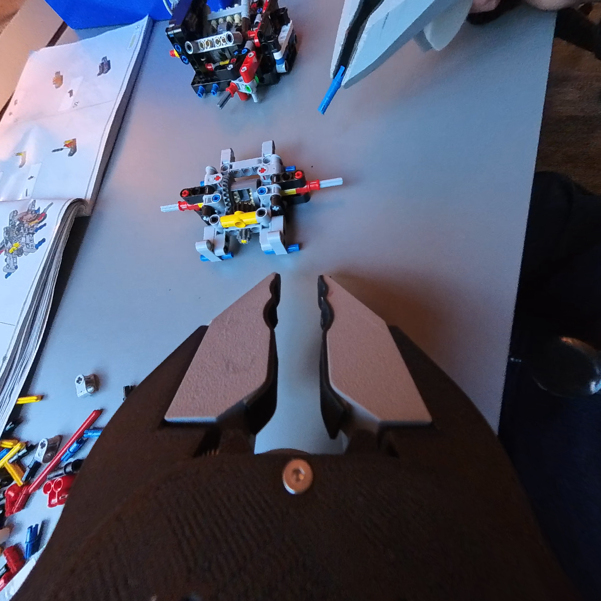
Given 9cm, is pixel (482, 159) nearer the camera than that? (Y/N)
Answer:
N
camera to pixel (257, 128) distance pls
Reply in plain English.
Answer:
From the look of it, pixel (257, 128) is 21.4cm from the camera.
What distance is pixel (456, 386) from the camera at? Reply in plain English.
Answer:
Pixel (456, 386) lies at roughly 7.2cm from the camera.
